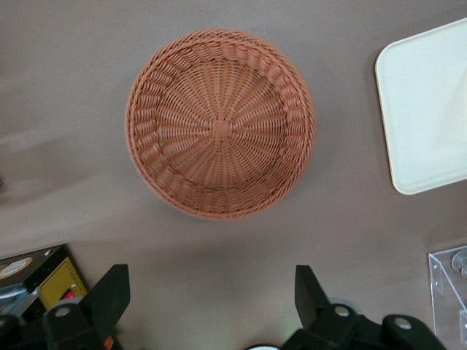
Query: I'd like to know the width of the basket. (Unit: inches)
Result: roughly 11.3 inches
